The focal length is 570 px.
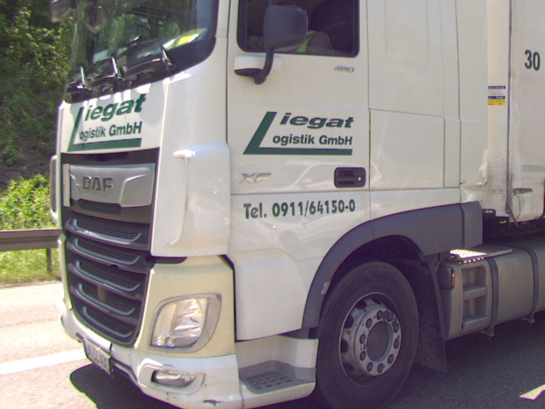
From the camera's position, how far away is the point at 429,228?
3862 millimetres

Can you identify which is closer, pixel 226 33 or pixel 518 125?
pixel 226 33

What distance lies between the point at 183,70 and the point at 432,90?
1748mm

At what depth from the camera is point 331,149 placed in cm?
336

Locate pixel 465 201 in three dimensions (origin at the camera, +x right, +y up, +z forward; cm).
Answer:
(145, 2, 421)

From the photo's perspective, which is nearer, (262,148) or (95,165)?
(262,148)

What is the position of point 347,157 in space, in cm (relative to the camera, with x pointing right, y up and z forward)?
(47, 28, 347)

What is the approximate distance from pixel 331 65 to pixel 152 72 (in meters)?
1.23

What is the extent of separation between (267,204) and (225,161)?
32cm

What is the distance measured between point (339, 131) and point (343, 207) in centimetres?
44

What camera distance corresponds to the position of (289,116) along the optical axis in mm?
3213

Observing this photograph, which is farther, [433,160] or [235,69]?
[433,160]

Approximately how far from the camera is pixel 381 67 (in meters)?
3.65

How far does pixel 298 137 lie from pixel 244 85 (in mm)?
412

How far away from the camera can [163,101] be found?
3.65m

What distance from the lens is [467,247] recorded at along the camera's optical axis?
433 cm

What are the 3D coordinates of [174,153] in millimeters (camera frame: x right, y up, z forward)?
(-596, 304, 3548)

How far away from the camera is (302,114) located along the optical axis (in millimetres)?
3242

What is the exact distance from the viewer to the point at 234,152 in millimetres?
3052

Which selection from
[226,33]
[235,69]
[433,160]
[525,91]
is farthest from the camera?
[525,91]

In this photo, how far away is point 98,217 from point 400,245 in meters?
2.37

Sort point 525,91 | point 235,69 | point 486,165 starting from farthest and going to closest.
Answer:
point 525,91 > point 486,165 > point 235,69

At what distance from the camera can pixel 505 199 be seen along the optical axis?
4664 millimetres
